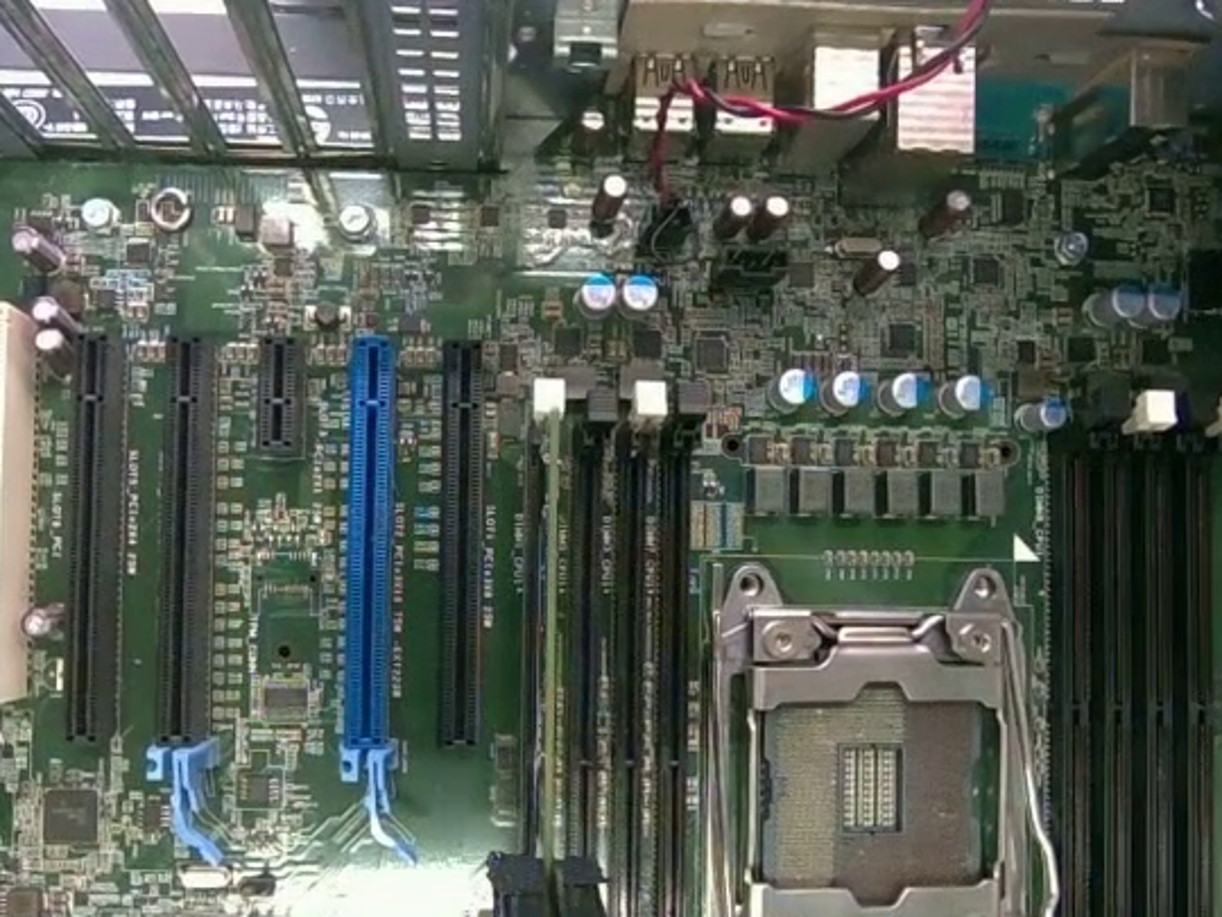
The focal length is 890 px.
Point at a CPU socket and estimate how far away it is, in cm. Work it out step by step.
Location: (879, 843)
Edge pixels: (706, 780), (1036, 790)
Size in the image = sqrt((1036 - 706)^2 + (790 - 780)^2) = 330 px
Real size: about 7.7 cm
Depth = focal length * real size / size in the image = 890 * 7.7 / 330 = 20.8 cm
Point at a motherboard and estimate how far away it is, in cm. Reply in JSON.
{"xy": [376, 553], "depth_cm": 19.7}
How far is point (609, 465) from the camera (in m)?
0.204
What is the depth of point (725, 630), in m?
0.205
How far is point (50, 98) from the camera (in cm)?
18.1
